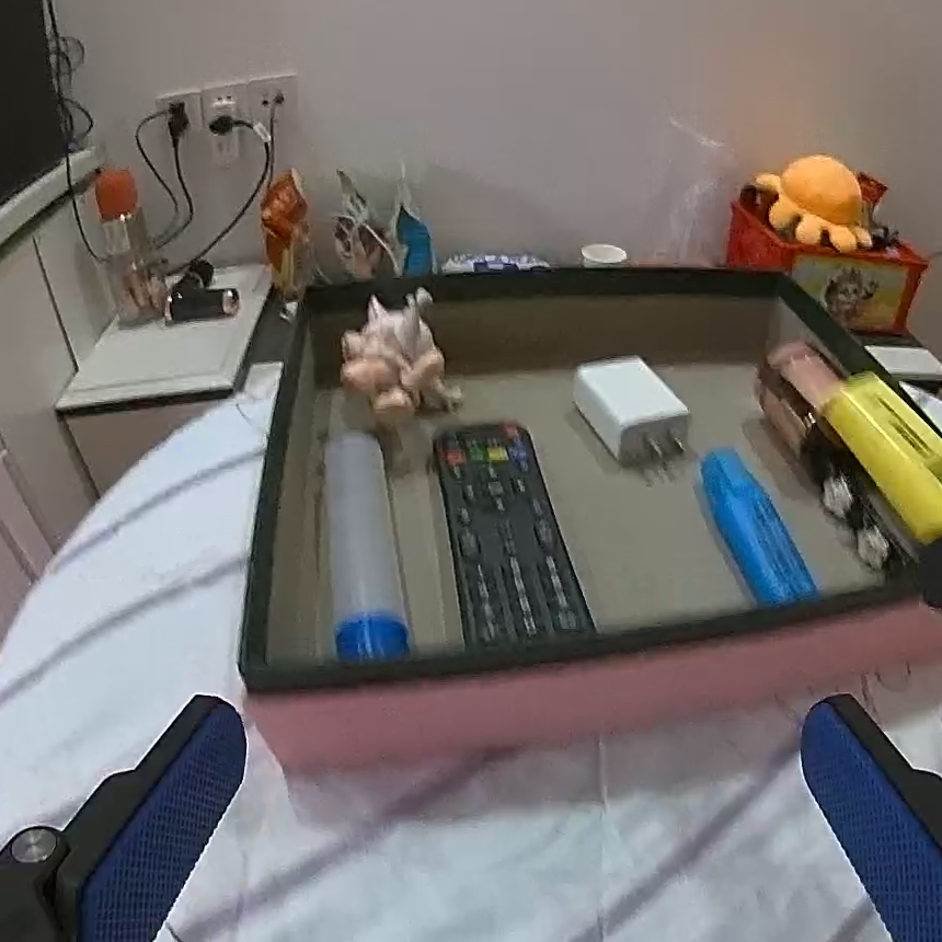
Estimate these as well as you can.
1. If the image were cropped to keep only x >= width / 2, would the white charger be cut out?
no
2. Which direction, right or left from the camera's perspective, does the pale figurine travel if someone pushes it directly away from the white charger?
left
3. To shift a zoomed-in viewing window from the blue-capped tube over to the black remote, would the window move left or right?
right
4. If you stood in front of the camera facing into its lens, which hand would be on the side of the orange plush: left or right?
left
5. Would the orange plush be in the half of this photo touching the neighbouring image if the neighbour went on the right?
yes
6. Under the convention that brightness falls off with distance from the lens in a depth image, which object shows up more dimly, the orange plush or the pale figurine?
the orange plush
